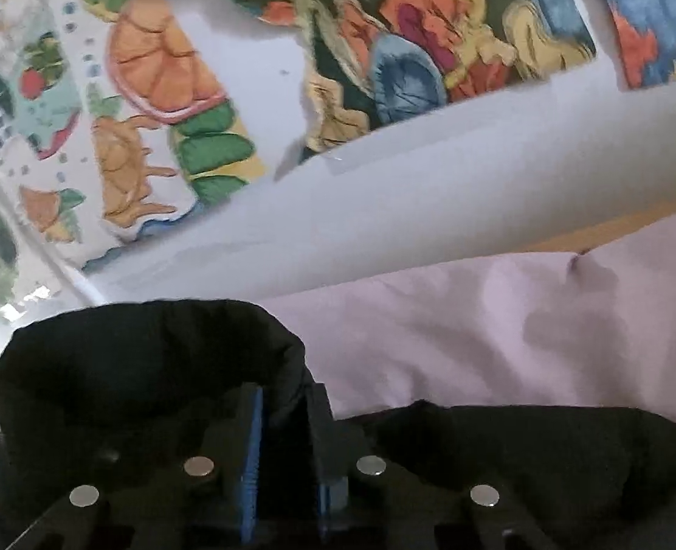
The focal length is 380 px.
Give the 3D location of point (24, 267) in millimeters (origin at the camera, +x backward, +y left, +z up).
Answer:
(-355, 397, 16)

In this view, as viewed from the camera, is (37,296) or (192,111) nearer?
(192,111)

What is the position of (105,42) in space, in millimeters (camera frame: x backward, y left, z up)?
(-200, 165, 180)

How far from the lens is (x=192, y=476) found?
0.207 ft

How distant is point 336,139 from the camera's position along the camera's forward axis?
24.5 cm

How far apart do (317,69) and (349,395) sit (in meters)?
0.200

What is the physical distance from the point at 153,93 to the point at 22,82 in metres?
0.153

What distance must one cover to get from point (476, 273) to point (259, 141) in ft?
0.554

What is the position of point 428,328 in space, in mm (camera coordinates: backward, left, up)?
(-199, -50, -29)

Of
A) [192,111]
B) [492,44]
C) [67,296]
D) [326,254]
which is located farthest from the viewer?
[67,296]

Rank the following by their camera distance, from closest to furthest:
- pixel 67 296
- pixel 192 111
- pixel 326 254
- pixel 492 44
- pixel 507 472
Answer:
pixel 507 472
pixel 492 44
pixel 192 111
pixel 326 254
pixel 67 296

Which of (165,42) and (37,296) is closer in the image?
(165,42)

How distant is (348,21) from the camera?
195mm

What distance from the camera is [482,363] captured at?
0.560 feet

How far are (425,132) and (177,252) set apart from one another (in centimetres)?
23.1

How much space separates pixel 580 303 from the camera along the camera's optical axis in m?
0.167

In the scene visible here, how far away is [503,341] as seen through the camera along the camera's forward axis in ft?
0.564

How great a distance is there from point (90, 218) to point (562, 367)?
0.377 m

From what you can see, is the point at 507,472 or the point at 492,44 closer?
the point at 507,472

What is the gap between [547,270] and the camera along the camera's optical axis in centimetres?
19.0

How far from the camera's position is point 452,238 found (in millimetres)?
276

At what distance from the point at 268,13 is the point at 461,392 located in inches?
9.65

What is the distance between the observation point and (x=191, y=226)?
0.297 m
